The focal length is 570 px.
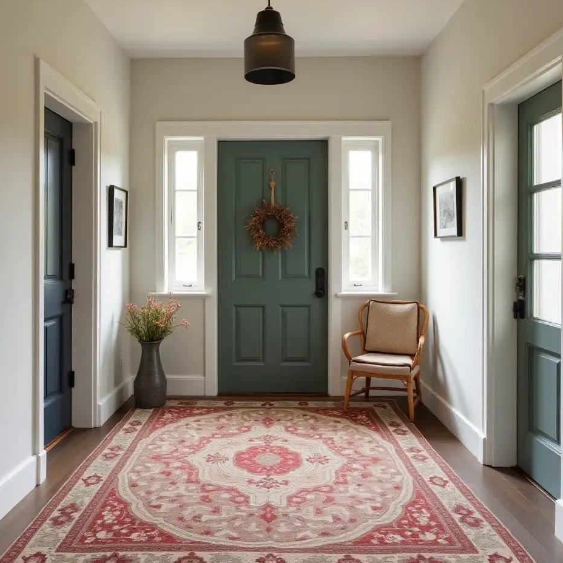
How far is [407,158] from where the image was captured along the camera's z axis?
197 inches

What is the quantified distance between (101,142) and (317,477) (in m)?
2.75

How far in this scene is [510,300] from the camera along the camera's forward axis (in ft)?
11.0

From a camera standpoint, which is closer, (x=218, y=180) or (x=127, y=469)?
(x=127, y=469)

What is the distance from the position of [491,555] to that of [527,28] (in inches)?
97.7

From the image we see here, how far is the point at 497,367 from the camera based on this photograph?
11.1ft

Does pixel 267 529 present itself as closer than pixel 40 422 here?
Yes

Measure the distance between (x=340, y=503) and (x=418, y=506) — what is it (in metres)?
0.37

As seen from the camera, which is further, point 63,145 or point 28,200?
point 63,145

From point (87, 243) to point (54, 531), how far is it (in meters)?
2.05

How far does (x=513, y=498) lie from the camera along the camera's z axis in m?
2.89

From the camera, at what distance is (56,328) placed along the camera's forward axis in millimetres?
3777

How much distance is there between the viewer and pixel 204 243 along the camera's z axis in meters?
4.99

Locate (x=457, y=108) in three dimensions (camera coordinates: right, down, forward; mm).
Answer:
(1221, -1196, 3999)

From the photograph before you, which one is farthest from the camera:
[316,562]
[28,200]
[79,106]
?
[79,106]

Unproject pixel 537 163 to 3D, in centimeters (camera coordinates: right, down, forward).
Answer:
(139, -64, 312)

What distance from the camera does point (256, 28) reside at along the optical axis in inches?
113

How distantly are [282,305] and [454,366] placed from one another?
1638 mm

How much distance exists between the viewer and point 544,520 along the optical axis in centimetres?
265

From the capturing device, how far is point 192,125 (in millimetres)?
4937

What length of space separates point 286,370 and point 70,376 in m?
1.91

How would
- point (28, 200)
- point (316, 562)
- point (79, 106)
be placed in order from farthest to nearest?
point (79, 106)
point (28, 200)
point (316, 562)

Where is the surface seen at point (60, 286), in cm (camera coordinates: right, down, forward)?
(-148, 3, 379)
